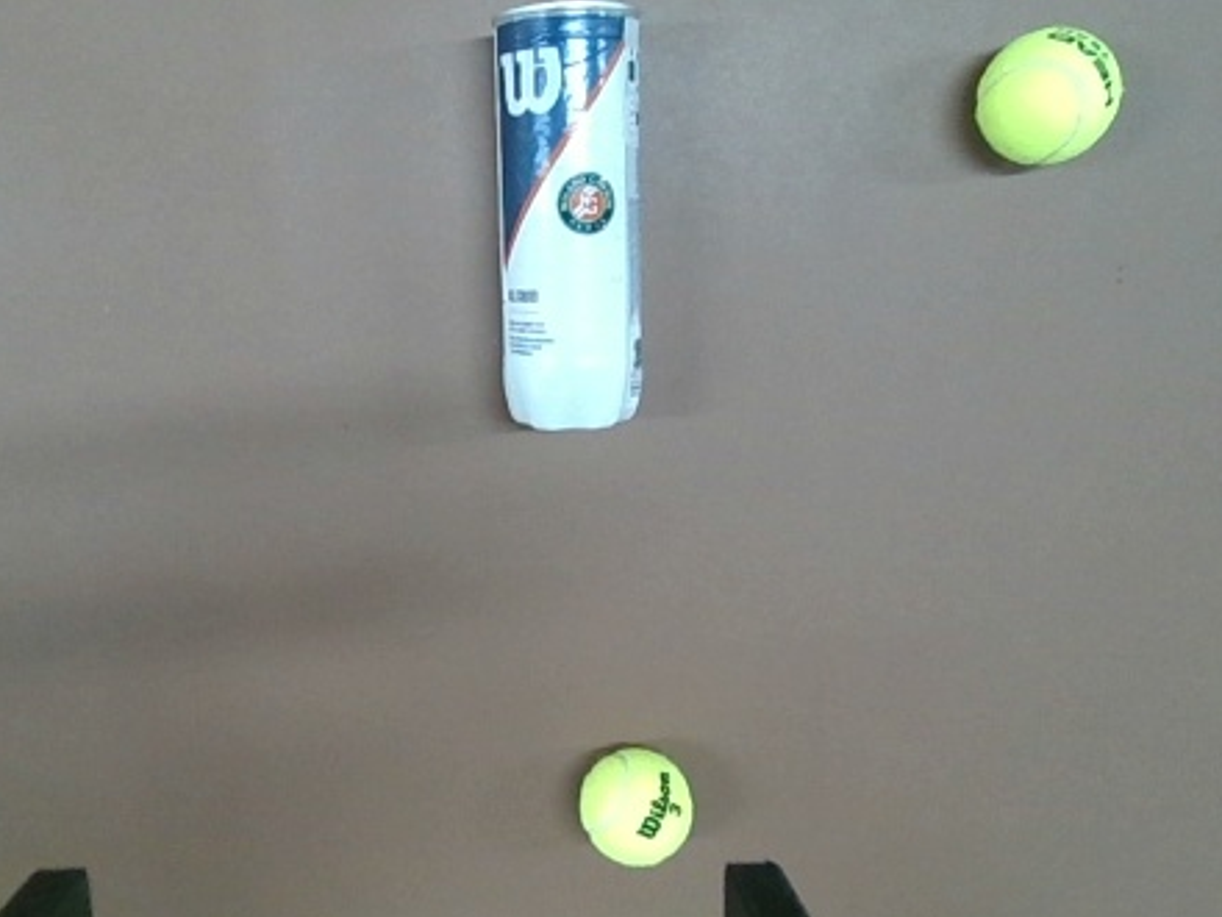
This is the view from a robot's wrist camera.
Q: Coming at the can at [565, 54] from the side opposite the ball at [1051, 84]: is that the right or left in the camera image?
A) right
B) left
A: B)
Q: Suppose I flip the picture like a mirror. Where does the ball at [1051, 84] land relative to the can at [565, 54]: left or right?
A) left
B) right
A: A)
